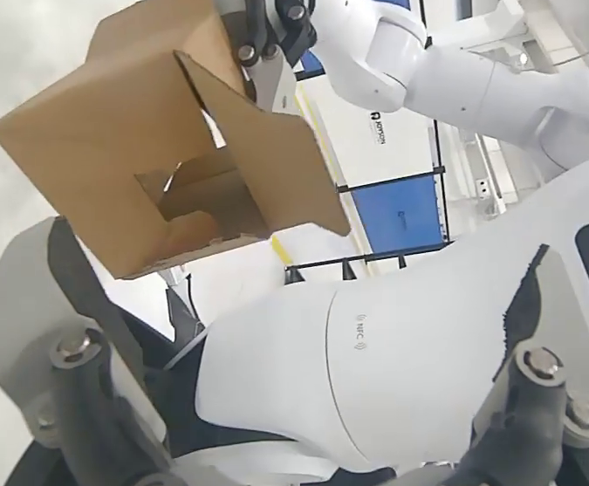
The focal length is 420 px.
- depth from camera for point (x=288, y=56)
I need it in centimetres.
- 20.4 centimeters.
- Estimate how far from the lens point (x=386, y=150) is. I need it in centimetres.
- 366.7 centimeters from the camera.
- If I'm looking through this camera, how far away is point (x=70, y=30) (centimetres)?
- Looks like 42.9 centimeters.
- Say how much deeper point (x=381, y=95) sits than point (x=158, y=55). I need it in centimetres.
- Looks like 35.9 centimeters.
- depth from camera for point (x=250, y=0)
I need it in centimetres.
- Roughly 19.4 centimeters from the viewpoint.
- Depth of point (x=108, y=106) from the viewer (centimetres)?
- Depth: 14.4 centimeters.
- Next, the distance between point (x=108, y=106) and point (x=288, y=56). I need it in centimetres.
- About 9.7 centimeters apart.
